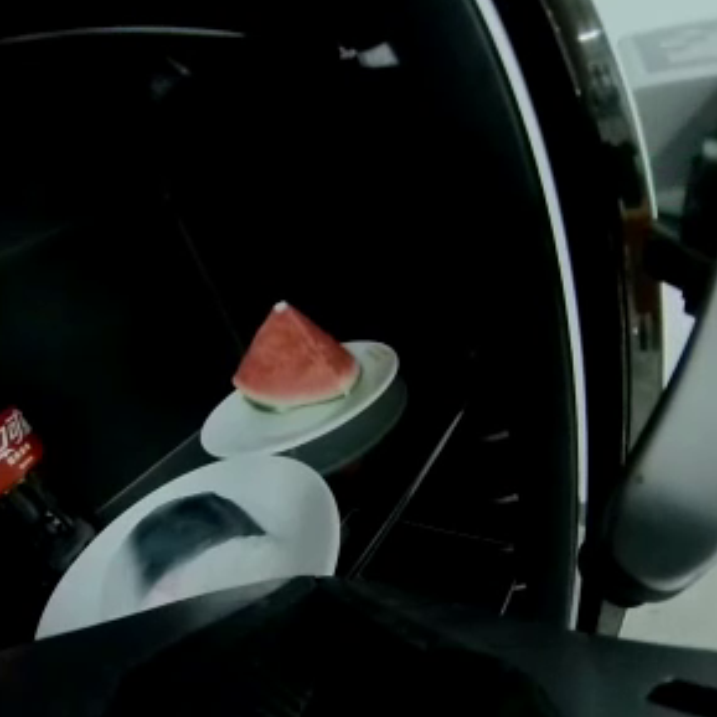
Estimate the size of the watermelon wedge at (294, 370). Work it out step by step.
Actual span ~ 6.4 cm
Edge pixels: (267, 407), (323, 332)
Apparent span = sqrt((323 - 267)**2 + (407 - 332)**2) = 94 px
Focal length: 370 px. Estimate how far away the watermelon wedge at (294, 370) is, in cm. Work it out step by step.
Depth = focal length * actual span / apparent span = 370 * 6.4 / 94 = 25.2 cm
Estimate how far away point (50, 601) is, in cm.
14.7
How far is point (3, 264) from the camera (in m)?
0.218
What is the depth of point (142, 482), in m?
0.273
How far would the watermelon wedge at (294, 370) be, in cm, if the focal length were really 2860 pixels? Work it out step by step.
Depth = focal length * actual span / apparent span = 2860 * 6.4 / 94 = 194.7 cm
